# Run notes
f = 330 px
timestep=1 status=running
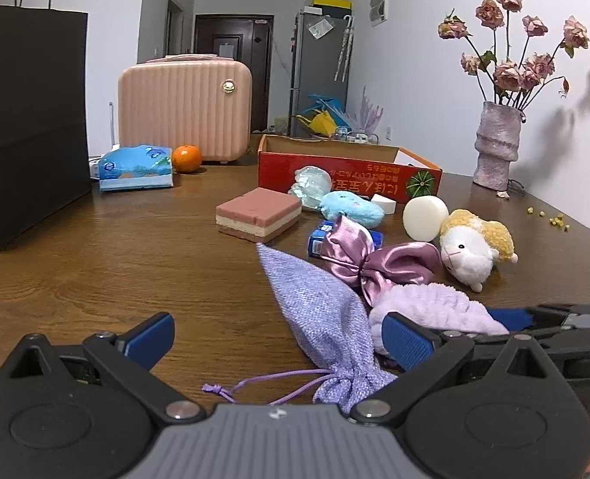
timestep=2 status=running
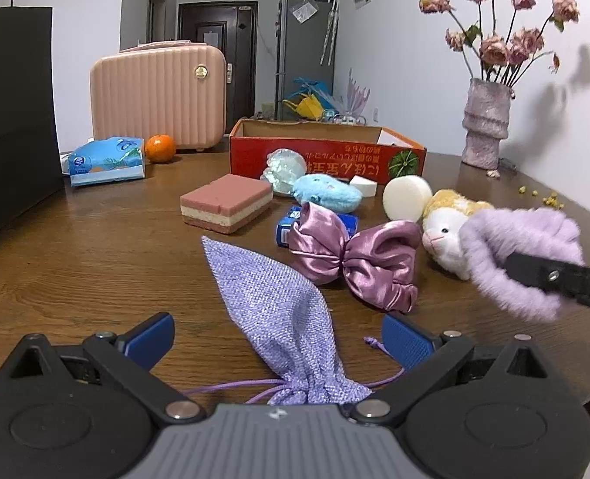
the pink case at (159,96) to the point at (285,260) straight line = 51cm
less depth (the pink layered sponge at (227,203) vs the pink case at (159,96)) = The pink layered sponge
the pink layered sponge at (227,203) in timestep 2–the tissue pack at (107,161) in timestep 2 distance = 28cm
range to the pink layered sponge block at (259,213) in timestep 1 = 37cm
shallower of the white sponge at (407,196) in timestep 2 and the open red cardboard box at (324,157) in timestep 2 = The white sponge
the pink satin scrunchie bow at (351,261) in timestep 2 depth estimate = 25cm
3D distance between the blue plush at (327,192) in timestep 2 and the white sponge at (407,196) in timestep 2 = 10cm
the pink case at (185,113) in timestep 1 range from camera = 65cm
